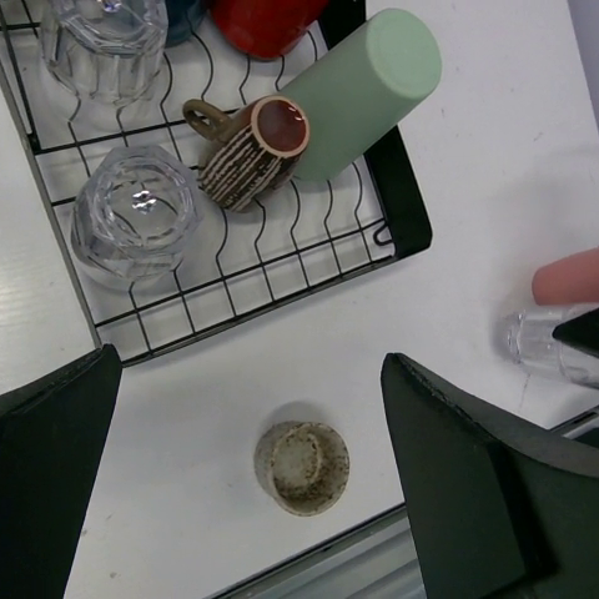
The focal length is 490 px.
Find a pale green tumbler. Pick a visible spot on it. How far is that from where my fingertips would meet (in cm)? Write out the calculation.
Where the fingertips would meet: pixel (249, 360), depth ≈ 14.9 cm
Pale green tumbler: pixel (355, 94), depth ≈ 32.0 cm
Ahead = object depth - fingertip depth = 32.0 - 14.9 = 17.1 cm
Right of the fingertips ≈ 6.3 cm
Down from the fingertips ≈ -15.5 cm
Distance = √(ahead² + right² + down²) = √(17.1² + 6.3² + (-15.5)²) = 23.9 cm
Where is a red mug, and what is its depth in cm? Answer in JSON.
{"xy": [263, 28], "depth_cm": 38.0}
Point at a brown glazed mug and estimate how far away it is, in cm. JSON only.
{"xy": [252, 152], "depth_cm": 31.6}
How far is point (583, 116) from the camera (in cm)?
63.0
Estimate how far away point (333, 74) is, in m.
0.33
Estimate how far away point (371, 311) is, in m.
0.46
